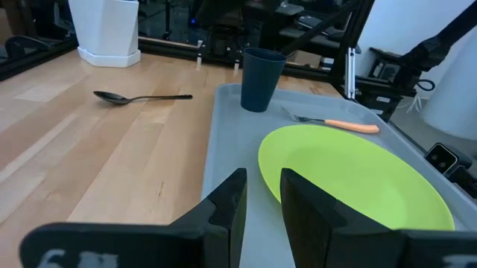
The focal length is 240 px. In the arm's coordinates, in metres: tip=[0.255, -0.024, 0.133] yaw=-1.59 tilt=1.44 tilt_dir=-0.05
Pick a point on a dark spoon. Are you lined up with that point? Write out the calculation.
Dark spoon: pixel (141, 97)
Spot straight below the gripper: below the image
Error right in the image ≈ -0.177 m
Error up in the image ≈ 0.343 m
Image right, in the arm's axes = (cos(yaw), sin(yaw)) = (cos(-1.59), sin(-1.59)) = (-0.019, -1.000)
Image up, in the arm's axes = (-sin(yaw), cos(yaw)) = (1.000, -0.019)
Move = error right × image right + error up × image up = -0.177 × (-0.019, -1.000) + 0.343 × (1.000, -0.019) = (0.346, 0.170) m
New position = tip + move = (0.255, -0.024) + (0.346, 0.170) = (0.601, 0.146) m
Distance to move = √(0.346² + 0.170²) = 0.386 m
Lined up (within 0.02 m)? 0.386 ≥ 0.02, so no
